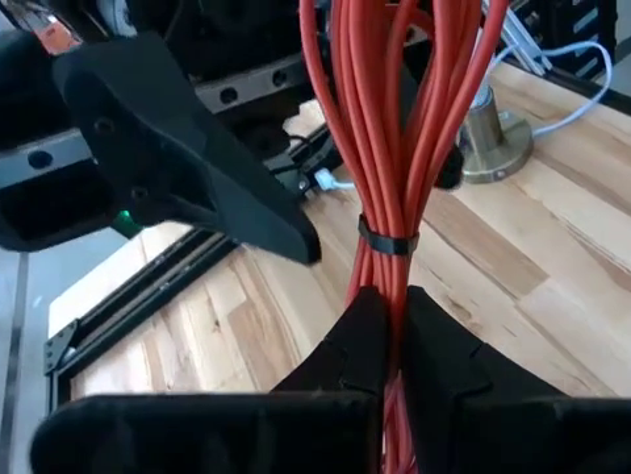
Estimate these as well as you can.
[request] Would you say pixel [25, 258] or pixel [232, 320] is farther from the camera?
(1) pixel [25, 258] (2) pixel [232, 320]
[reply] 1
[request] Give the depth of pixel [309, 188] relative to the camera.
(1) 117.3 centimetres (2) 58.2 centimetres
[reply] 2
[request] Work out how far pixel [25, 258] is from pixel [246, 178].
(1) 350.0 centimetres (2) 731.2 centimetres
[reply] 1
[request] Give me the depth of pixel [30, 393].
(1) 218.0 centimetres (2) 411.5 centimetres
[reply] 1
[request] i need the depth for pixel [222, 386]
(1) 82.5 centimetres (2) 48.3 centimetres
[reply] 2
